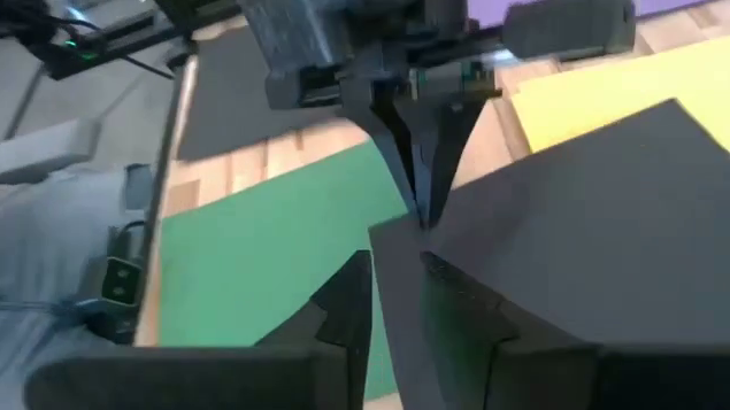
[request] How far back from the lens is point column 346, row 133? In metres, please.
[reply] Its depth is about 0.410 m.
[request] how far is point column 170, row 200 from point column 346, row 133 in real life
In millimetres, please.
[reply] I get 224 mm.
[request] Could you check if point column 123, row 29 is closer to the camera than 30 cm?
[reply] No.
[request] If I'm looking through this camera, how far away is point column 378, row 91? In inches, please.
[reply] Around 7.7 in.
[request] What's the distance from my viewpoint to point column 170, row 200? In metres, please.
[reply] 0.441 m or so.
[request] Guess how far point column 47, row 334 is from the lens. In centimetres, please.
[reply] 54.8 cm or so.
